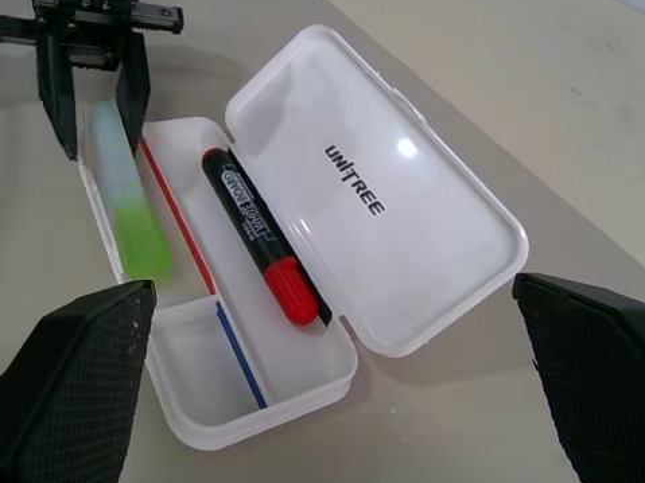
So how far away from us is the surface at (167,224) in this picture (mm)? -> 292 millimetres
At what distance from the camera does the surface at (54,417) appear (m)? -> 0.059 metres
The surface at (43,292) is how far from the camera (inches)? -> 9.9 inches
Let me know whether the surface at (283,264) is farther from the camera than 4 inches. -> yes
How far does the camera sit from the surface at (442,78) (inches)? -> 18.4 inches
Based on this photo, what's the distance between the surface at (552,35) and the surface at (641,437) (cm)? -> 59.1 centimetres
